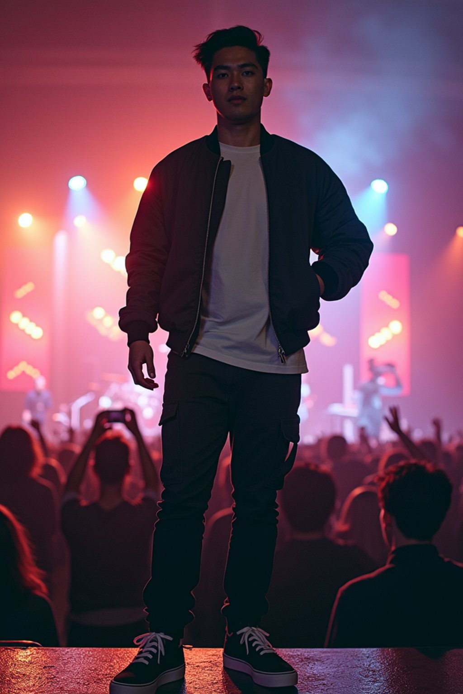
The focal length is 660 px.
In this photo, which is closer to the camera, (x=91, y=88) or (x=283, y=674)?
(x=283, y=674)

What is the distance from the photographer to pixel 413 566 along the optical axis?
2016mm

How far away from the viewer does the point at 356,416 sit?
11.9 m

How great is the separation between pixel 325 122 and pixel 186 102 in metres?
2.34

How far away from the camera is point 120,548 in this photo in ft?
8.90

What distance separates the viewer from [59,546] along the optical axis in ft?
14.3

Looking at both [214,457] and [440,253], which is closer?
[214,457]

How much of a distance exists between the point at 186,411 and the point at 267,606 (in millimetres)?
547

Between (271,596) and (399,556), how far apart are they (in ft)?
1.70

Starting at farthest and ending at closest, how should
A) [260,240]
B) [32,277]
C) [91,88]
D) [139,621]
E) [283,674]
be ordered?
[32,277]
[91,88]
[139,621]
[260,240]
[283,674]

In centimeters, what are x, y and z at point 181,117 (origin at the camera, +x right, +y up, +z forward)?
(-83, 379, 1085)

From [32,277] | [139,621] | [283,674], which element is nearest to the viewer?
[283,674]

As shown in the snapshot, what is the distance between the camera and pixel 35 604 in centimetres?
192

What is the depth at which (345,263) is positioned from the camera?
1.74 meters

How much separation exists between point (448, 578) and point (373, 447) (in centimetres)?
634

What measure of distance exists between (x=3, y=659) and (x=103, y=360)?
493 inches

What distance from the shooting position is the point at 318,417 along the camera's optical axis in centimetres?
1417

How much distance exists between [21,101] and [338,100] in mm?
5060

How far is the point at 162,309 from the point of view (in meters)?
1.70

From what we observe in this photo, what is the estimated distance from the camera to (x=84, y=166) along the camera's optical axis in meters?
12.0

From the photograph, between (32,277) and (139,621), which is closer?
(139,621)

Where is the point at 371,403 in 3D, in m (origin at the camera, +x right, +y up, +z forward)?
(2.11, -0.85, 9.87)

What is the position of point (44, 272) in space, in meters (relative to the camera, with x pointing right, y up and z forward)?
(-3.82, 1.51, 13.37)
